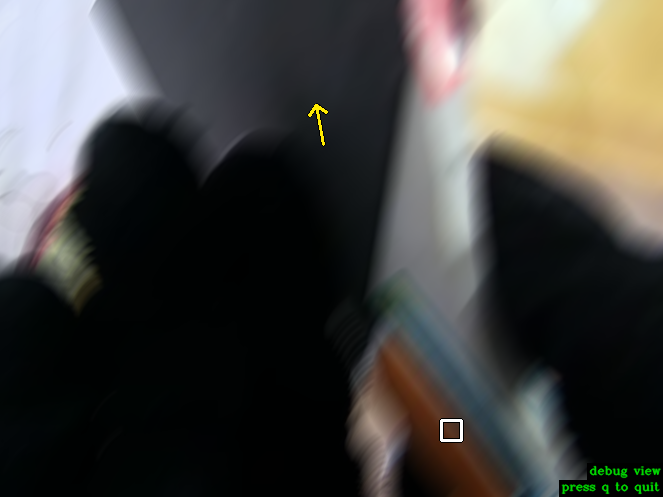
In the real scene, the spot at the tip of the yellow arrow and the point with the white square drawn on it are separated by 56 millimeters, point to point.
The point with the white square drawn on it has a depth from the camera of 89 millimeters.
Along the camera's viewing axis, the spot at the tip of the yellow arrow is 91 millimeters out.
